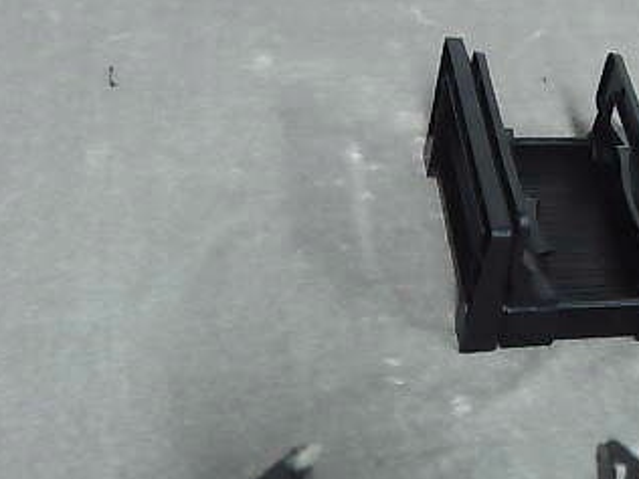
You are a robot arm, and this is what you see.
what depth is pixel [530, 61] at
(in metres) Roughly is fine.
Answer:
Its depth is about 0.53 m.
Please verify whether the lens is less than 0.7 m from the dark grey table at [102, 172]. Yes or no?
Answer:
Yes
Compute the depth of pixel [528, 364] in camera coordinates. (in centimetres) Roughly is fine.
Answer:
The camera is 39 cm from pixel [528, 364].
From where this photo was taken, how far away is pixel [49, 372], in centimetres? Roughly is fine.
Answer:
Close to 39 cm.
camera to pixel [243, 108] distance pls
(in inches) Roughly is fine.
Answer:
Roughly 19 in.
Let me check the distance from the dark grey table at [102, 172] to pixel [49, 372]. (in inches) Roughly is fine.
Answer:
Around 4 in.
